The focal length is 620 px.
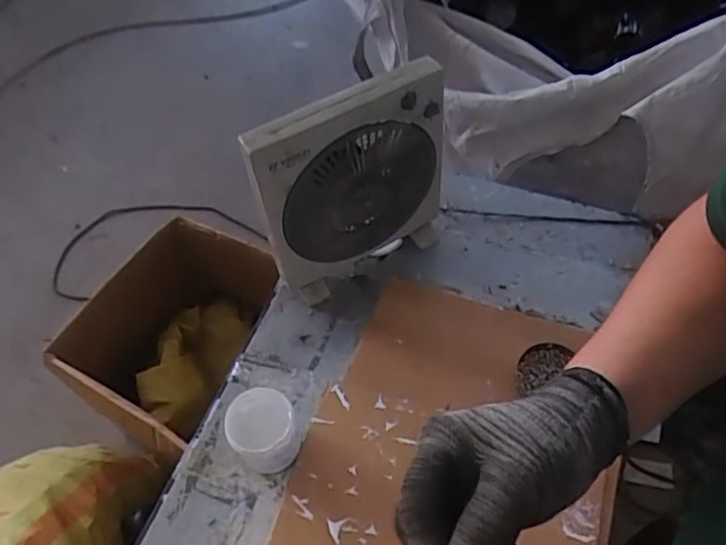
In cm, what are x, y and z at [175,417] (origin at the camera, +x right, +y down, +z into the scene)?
(-38.6, 29.9, 128.1)

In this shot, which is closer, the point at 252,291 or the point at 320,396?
the point at 320,396

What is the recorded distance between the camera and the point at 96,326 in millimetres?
1362

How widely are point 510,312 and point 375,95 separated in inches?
17.14

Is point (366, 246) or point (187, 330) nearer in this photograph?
point (366, 246)

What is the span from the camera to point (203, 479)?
92.6 cm

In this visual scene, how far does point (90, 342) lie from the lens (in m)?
1.372

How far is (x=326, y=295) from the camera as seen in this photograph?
1072mm

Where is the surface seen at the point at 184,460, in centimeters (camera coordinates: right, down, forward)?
(-27.2, 28.6, 94.3)

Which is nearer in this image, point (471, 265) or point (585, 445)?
point (585, 445)

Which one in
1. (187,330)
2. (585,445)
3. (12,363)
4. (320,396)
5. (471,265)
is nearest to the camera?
(585,445)

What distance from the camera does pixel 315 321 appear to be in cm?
105.5

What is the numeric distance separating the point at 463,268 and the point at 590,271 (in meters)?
0.218

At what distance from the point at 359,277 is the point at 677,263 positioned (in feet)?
2.380

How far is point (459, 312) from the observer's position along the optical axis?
1.047 metres

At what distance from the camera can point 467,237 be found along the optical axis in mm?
1139

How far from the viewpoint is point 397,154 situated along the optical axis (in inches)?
37.32

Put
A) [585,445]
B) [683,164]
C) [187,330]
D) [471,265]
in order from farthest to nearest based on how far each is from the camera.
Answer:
[187,330] > [683,164] > [471,265] > [585,445]

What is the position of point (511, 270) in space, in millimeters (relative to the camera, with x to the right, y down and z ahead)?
(260, -3, 1082)

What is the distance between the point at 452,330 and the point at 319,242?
10.26 inches

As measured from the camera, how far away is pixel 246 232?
185.6 cm

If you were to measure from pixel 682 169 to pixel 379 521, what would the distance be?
3.116ft

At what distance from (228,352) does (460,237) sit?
70.9cm
